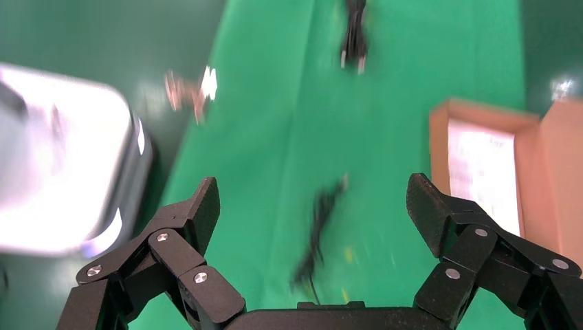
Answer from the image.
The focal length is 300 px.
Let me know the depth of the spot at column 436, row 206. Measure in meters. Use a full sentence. Measured from the camera, the spot at column 436, row 206 is 0.119 m away.
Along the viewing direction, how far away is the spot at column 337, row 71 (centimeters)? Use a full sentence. The spot at column 337, row 71 lies at roughly 49.9 cm from the camera.
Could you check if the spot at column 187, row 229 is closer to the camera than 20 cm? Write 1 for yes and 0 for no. 1
